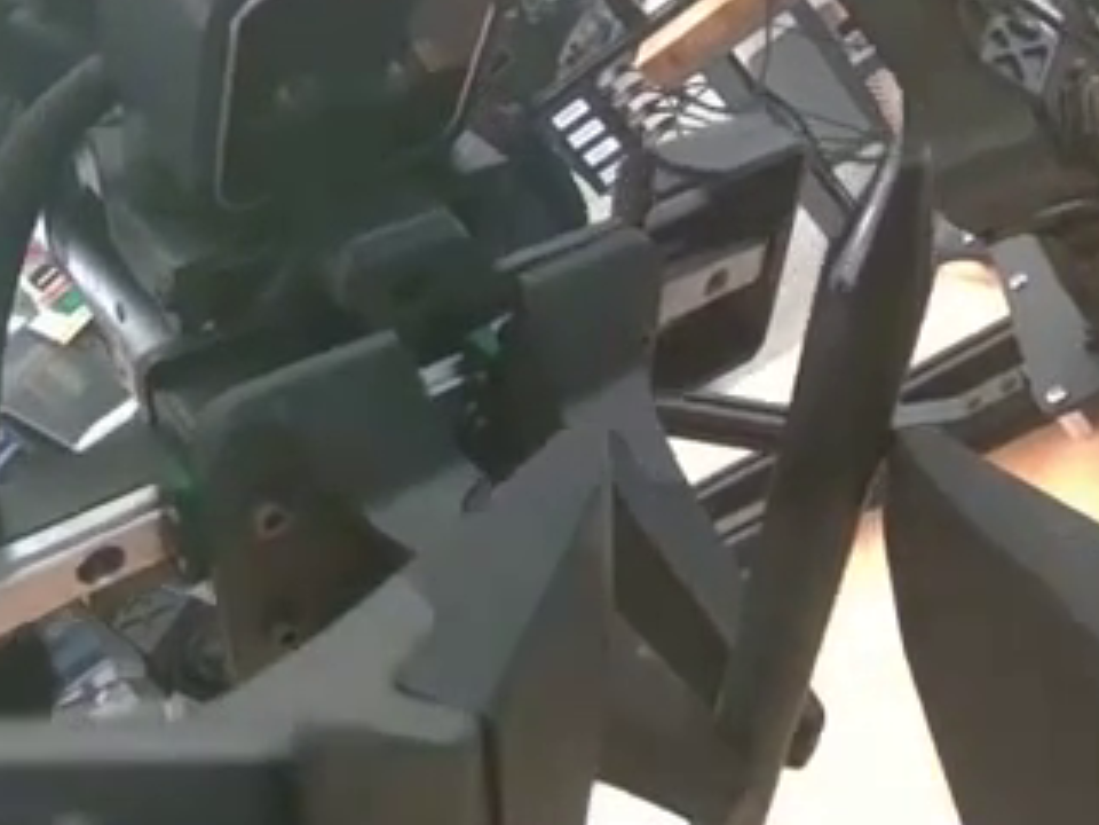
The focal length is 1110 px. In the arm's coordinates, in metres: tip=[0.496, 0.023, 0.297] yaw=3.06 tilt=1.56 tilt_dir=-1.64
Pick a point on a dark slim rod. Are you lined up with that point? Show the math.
Dark slim rod: at (863, 276)
Where the gripper would land if lowered vertically: (785, 521)
Gap right in the image ≈ 0.021 m
Gap up in the image ≈ -0.001 m
Image right, in the arm's axes = (cos(yaw), sin(yaw)) = (cos(3.06), sin(3.06)) = (-0.997, 0.082)
Image up, in the arm's axes = (-sin(yaw), cos(yaw)) = (-0.082, -0.997)
Move = gap right × image right + gap up × image up = 0.021 × (-0.997, 0.082) + (-0.001) × (-0.082, -0.997) = (-0.021, 0.003) m
Goal = tip + move = (0.496, 0.023) + (-0.021, 0.003) = (0.475, 0.026) m
Length of the move = √((-0.021)² + 0.003²) = 0.021 m
Lined up (within 0.02 m)? 0.021 ≥ 0.02, so no
